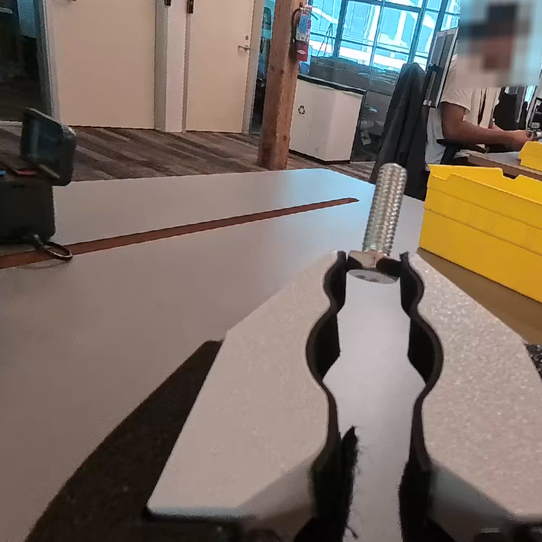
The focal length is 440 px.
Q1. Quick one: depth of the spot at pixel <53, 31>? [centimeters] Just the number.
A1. 380.9

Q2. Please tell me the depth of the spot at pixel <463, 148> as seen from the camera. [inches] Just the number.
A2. 81.0

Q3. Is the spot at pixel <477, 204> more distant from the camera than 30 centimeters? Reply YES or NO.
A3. YES

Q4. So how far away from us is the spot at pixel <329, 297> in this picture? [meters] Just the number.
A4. 0.109

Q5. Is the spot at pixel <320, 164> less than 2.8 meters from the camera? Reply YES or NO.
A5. NO

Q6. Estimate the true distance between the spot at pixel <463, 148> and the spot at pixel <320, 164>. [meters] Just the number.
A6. 2.671

